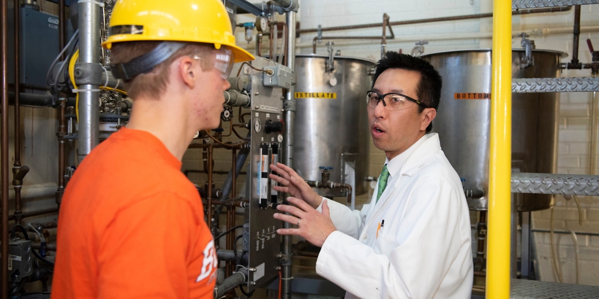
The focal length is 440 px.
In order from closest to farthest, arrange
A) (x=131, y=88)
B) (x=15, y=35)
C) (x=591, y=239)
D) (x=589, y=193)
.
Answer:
(x=131, y=88)
(x=589, y=193)
(x=15, y=35)
(x=591, y=239)

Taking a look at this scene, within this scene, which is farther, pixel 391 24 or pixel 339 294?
pixel 391 24

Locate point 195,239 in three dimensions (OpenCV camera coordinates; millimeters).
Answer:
(-169, 147, 709)

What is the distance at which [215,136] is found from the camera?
278cm

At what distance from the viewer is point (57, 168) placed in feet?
9.04

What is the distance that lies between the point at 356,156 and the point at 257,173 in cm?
89

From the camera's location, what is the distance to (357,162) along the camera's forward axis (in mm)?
2738

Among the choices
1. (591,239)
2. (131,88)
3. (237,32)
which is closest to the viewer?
(131,88)

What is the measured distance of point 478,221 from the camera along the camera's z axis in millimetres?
2736

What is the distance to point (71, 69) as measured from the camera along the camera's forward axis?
1.36 m

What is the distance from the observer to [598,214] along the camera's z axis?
2.82m

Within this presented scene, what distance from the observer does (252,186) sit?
6.56 ft

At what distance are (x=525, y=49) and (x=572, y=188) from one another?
1.52 meters

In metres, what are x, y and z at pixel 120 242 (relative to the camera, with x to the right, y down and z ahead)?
(-0.25, 0.13, 0.62)

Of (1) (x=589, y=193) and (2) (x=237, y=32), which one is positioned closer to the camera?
(1) (x=589, y=193)

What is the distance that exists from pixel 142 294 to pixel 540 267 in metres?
3.03

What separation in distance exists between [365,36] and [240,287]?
2.01 m

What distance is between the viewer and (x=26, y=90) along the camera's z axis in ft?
8.16

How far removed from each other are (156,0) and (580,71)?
9.61ft

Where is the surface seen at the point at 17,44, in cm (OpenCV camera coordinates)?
(-149, -56, 232)

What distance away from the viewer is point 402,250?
1137mm

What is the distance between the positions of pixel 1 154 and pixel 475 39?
2.85 meters

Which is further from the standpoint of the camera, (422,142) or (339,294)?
(339,294)
